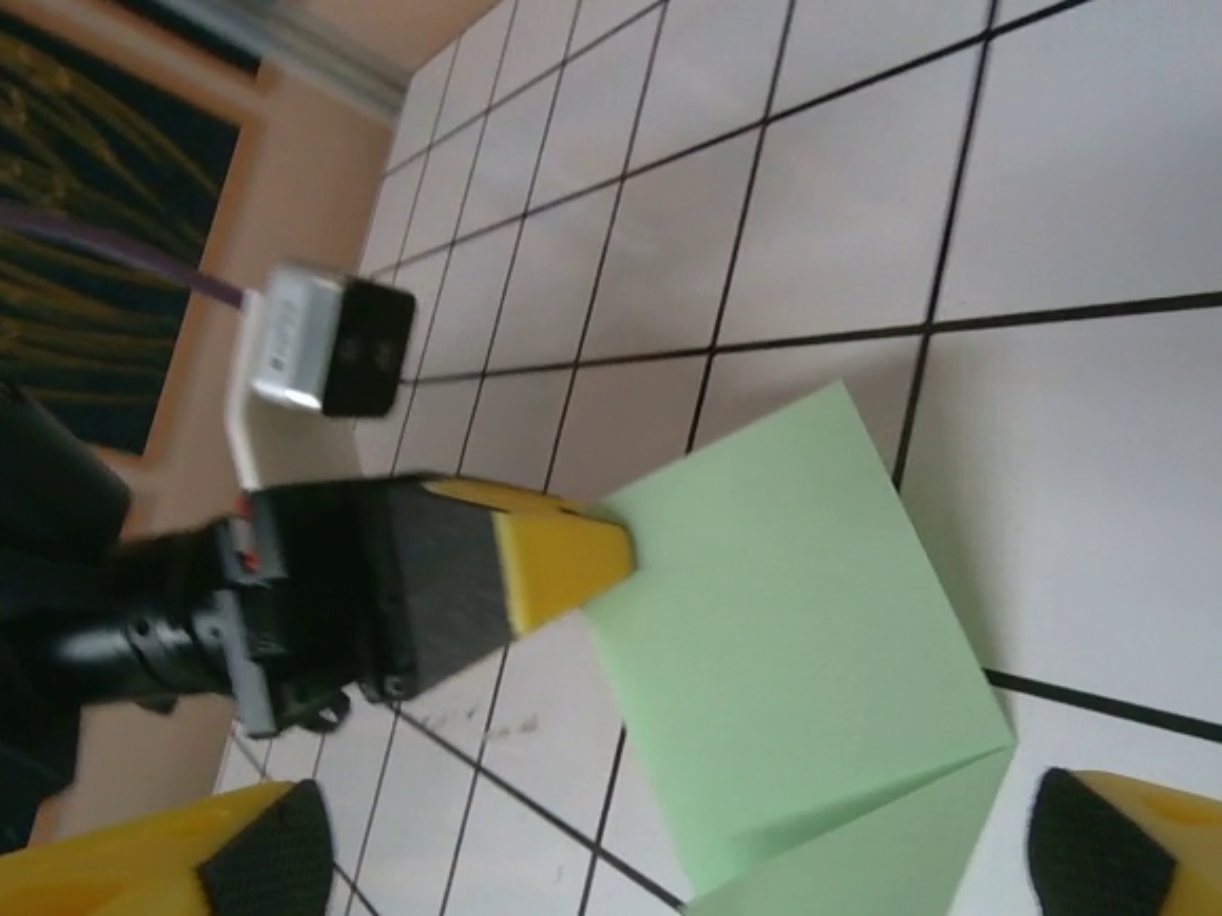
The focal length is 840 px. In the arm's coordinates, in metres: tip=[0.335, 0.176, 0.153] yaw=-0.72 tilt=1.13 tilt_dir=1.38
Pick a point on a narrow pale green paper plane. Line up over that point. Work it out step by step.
Narrow pale green paper plane: pixel (819, 733)
Where the gripper would land: (1160, 851)
Offset right in the image ≈ -0.066 m
Offset up in the image ≈ 0.031 m
Image right, in the arm's axes = (cos(yaw), sin(yaw)) = (cos(-0.72), sin(-0.72)) = (0.752, -0.659)
Image up, in the arm's axes = (-sin(yaw), cos(yaw)) = (0.659, 0.752)
Move = offset right * image right + offset up * image up = -0.066 * (0.752, -0.659) + 0.031 * (0.659, 0.752) = (-0.029, 0.067) m
New position = tip + move = (0.335, 0.176) + (-0.029, 0.067) = (0.306, 0.243) m
Length of the move = sqrt((-0.029)^2 + 0.067^2) = 0.073 m
Lined up to begin with (within 0.02 m)? 0.073 >= 0.02, so no
